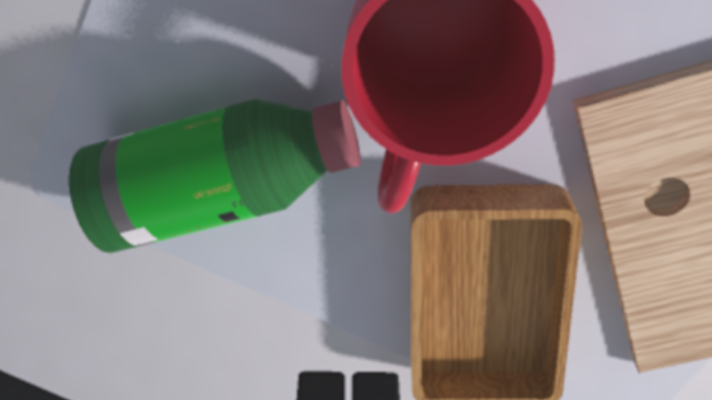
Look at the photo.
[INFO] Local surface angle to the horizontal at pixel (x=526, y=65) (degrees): 89
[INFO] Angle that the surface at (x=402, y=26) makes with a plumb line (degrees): 90
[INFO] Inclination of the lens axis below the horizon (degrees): 61
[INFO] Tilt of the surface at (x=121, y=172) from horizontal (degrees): 43
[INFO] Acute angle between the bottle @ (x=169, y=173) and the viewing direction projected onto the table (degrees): 70
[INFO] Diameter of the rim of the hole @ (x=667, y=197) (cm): 2.1
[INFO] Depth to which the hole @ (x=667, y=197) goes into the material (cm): 0.7
